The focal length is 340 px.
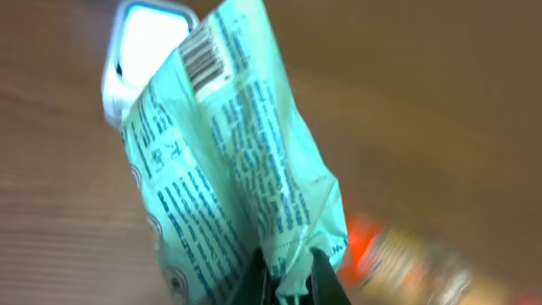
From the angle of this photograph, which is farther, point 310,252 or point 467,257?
point 467,257

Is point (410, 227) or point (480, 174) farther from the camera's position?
point (480, 174)

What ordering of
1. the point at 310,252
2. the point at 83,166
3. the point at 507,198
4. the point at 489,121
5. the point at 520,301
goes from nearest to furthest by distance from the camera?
the point at 310,252 < the point at 83,166 < the point at 520,301 < the point at 507,198 < the point at 489,121

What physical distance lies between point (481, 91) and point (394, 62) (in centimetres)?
19.0

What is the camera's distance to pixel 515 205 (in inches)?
20.85

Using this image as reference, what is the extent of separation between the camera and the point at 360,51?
0.57 m

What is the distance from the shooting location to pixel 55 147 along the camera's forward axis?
0.39 meters

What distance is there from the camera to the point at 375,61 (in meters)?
0.57

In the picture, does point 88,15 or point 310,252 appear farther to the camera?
point 88,15

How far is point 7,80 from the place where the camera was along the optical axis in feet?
1.34

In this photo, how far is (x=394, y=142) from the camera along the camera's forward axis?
51.8 cm

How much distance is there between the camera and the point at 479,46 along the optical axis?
2.049 ft

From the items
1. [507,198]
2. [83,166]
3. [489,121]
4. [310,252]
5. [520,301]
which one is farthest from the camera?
[489,121]

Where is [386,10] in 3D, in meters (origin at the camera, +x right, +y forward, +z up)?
(0.206, 0.582, 0.251)

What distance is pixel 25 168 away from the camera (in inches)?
14.72

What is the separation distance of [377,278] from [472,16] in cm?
53.4

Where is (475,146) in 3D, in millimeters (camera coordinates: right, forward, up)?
(352, 561, 10)

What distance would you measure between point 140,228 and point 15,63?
255 millimetres

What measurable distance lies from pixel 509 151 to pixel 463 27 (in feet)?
0.81

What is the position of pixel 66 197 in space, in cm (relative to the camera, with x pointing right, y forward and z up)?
(-21.7, 37.2, -4.8)

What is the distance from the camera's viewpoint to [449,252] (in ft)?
1.52

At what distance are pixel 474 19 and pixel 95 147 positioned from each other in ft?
2.25
